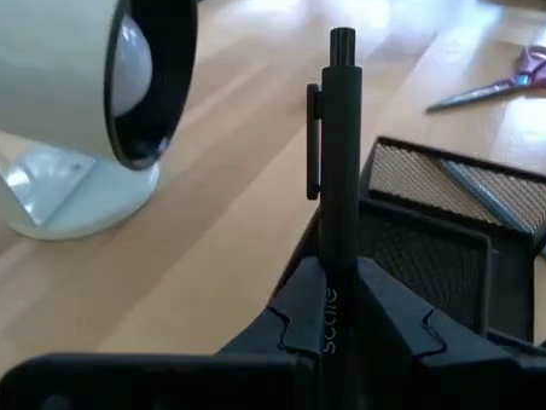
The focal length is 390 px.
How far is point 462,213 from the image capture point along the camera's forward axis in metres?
0.242

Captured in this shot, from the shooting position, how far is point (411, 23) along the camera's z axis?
1.508 feet

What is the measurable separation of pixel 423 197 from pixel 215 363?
0.233 meters

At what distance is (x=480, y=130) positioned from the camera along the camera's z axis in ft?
1.030

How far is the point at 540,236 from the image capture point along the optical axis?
0.716 feet

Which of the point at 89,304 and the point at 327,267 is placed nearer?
the point at 327,267

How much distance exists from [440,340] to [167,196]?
8.97 inches

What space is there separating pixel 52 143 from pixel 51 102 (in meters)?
0.031

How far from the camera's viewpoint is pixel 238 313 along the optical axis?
20.5cm

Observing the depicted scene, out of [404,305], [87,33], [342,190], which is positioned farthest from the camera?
[87,33]

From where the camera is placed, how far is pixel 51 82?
15.7cm

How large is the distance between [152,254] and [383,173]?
148mm

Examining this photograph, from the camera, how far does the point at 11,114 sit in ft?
0.559

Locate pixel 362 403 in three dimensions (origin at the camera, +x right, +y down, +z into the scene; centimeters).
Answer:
(1.8, 4.1, 7.8)

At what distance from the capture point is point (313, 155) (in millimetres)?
100

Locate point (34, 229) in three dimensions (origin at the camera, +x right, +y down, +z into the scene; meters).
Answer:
(-0.139, 0.014, 0.233)

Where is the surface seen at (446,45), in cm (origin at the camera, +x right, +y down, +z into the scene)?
(19.0, -17.4, 42.0)

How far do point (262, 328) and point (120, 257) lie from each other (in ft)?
0.613

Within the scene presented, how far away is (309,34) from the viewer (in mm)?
436

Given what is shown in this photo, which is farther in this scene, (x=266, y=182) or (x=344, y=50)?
(x=266, y=182)

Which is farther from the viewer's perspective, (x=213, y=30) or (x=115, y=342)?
(x=213, y=30)

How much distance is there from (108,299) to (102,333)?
0.019m

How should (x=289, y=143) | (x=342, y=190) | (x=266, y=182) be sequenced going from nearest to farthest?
1. (x=342, y=190)
2. (x=266, y=182)
3. (x=289, y=143)
